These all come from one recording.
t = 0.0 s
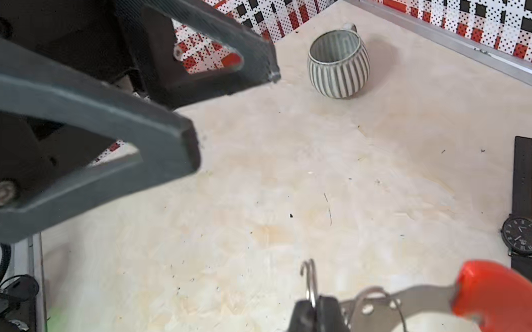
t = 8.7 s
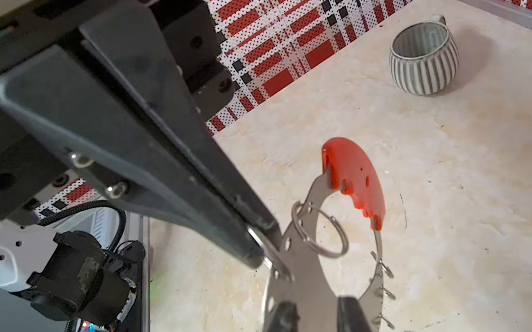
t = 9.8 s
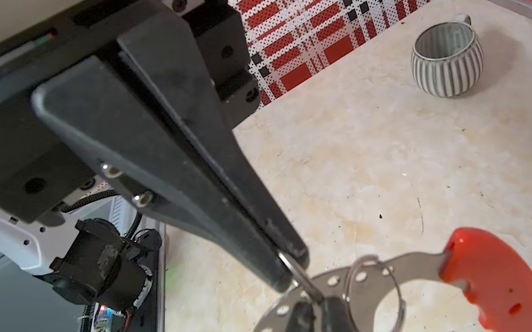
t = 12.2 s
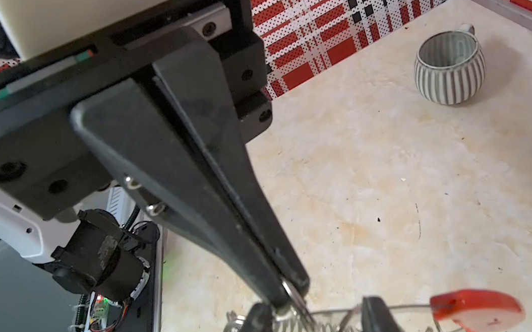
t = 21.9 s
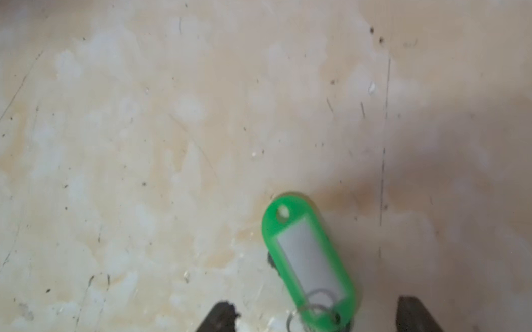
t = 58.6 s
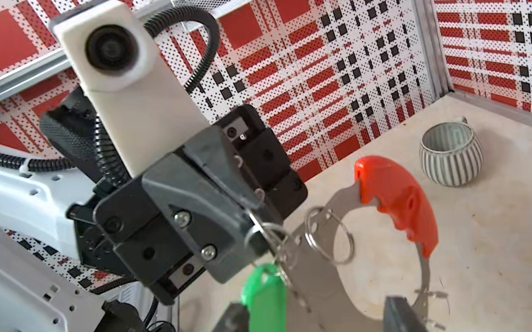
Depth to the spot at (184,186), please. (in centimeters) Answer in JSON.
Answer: {"result_cm": 15.9}
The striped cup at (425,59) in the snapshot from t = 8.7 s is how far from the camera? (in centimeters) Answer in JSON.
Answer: {"result_cm": 44.2}
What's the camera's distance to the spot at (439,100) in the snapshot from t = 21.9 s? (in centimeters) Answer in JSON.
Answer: {"result_cm": 11.7}
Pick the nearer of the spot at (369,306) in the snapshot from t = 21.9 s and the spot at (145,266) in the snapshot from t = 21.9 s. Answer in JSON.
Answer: {"result": "spot at (369,306) in the snapshot from t = 21.9 s"}
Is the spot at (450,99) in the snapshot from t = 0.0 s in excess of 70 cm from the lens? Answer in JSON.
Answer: {"result": false}
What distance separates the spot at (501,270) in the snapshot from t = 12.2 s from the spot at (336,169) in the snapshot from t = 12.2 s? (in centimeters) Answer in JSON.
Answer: {"result_cm": 25.4}
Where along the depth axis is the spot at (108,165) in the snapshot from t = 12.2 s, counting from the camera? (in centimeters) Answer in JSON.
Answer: {"result_cm": 11.5}
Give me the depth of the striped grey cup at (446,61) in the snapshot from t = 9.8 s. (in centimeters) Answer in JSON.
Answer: {"result_cm": 42.7}
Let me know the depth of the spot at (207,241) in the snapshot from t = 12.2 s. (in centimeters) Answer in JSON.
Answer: {"result_cm": 12.4}
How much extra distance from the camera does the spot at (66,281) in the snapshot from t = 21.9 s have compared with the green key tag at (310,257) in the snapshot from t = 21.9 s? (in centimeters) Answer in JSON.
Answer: {"result_cm": 5.6}
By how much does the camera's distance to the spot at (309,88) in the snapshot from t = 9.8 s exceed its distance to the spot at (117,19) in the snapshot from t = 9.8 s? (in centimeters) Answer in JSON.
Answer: {"result_cm": 57.2}
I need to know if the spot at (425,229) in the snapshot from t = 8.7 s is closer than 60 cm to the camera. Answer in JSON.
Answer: {"result": true}
